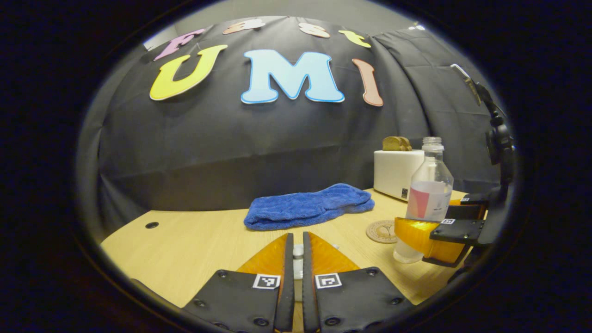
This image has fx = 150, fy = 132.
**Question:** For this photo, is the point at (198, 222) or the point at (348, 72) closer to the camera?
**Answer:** the point at (198, 222)

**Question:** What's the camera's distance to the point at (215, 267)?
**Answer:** approx. 0.170 m

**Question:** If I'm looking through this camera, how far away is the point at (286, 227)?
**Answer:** approx. 0.321 m

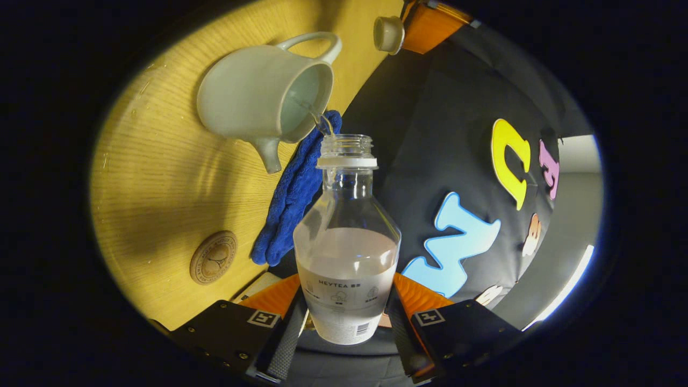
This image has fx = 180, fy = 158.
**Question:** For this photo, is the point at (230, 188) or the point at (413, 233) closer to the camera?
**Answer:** the point at (230, 188)

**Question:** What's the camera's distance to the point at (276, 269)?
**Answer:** approx. 0.440 m

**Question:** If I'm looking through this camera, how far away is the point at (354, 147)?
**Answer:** approx. 0.090 m

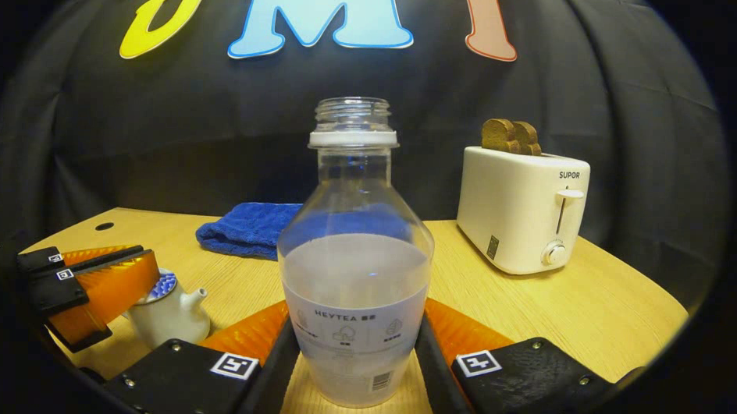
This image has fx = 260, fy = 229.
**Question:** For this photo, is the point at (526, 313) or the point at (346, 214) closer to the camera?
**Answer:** the point at (346, 214)

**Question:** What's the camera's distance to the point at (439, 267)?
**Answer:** approx. 0.310 m

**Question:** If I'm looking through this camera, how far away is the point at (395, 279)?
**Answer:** approx. 0.084 m

